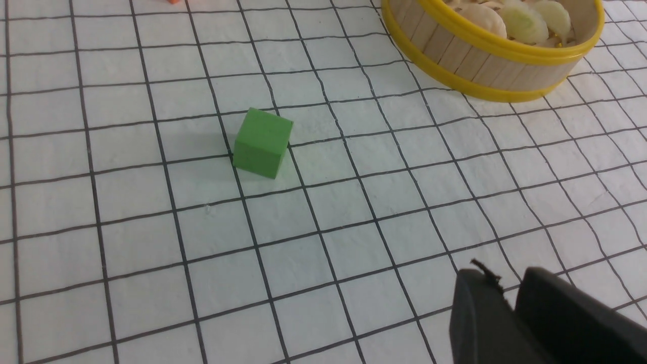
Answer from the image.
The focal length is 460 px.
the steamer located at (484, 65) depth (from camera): 43.1 cm
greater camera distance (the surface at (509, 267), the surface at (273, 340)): the surface at (509, 267)
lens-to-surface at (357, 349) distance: 31.0 cm
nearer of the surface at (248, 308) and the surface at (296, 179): the surface at (248, 308)
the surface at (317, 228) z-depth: 35.2 cm
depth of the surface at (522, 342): 8.0 cm
